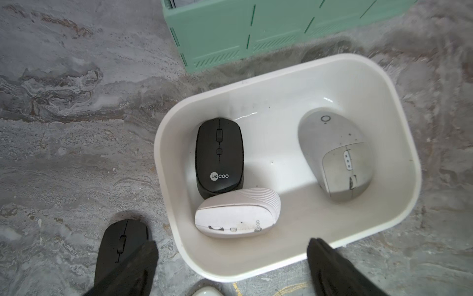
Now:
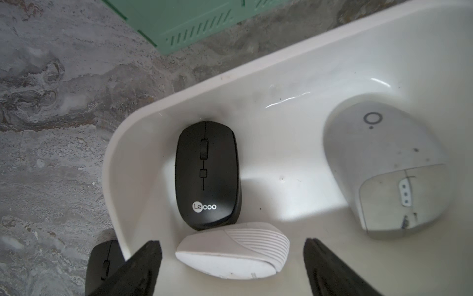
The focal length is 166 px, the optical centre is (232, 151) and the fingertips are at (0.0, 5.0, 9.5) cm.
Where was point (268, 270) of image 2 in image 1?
[268, 218]
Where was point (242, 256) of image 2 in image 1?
[250, 203]
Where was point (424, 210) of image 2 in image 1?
[359, 172]
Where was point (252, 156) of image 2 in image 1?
[251, 147]
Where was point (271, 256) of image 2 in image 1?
[270, 204]
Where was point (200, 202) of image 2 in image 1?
[216, 172]
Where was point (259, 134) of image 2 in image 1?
[255, 131]
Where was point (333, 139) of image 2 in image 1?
[304, 133]
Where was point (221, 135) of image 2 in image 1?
[231, 127]
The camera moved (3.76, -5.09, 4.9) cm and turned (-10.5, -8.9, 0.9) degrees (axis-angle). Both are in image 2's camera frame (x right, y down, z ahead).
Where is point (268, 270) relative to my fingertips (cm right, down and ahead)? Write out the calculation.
Match in image 1: (268, 218)
Lens distortion: small
Corrected for the turn = (268, 218) rotated by (10.5, 8.9, -0.9) degrees = (294, 186)
Disparity in y = 186 − 270 = -84 px
Pixels from centre = 186 − 151 = 35 px
Depth = (focal length × move down − pixels from centre × move ahead) ÷ disparity = (166 × (-5.09) − 35 × 4.9) ÷ (-84) = (-844.94 − 171.5) ÷ (-84) = -1016.44 ÷ (-84) = 12.1 cm
Right of the camera ≈ 2.7 cm
Down from the camera ≈ 8.1 cm
From the fingertips = (right, down, depth) − fingertips = (2.7, 8.1, 12.1) − (0.0, 5.0, 9.5) = (2.7, 3.1, 2.6) cm
Between the fingers? no
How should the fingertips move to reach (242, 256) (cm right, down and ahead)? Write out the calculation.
Match in image 1: (250, 203)
Lens distortion: small
Corrected for the turn = (250, 203) rotated by (10.5, 8.9, -0.9) degrees = (276, 172)
Disparity in y = 172 − 256 = -84 px
Pixels from centre = 172 − 151 = 21 px
Depth = (focal length × move down − pixels from centre × move ahead) ÷ disparity = (166 × (-5.09) − 21 × 4.9) ÷ (-84) = (-844.94 − 102.9) ÷ (-84) = -947.84 ÷ (-84) = 11.3 cm
Right of the camera ≈ 0.7 cm
Down from the camera ≈ 6.7 cm
From the fingertips = (right, down, depth) − fingertips = (0.7, 6.7, 11.3) − (0.0, 5.0, 9.5) = (0.7, 1.7, 1.8) cm
Between the fingers? no
